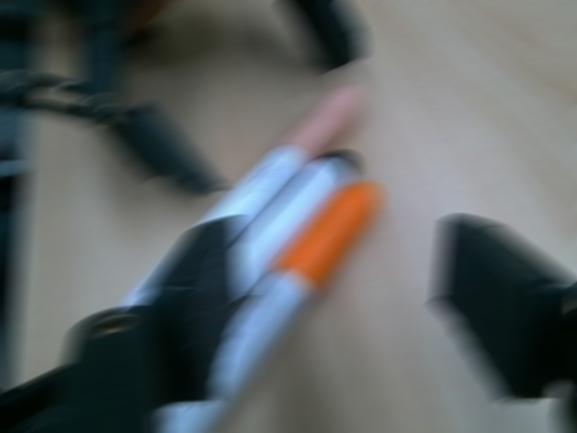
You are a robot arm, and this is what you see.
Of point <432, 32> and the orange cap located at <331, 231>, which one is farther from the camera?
point <432, 32>
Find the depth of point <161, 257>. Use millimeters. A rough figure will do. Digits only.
151
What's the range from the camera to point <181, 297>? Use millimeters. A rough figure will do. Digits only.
67
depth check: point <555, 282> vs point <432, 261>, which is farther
point <432, 261>
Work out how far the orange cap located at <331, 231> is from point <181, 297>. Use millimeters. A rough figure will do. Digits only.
78
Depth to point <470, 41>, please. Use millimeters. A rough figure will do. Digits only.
207
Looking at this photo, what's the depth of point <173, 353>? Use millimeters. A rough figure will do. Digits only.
70
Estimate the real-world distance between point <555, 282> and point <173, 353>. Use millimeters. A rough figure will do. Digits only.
68
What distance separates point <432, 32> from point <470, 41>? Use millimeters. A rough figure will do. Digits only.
21
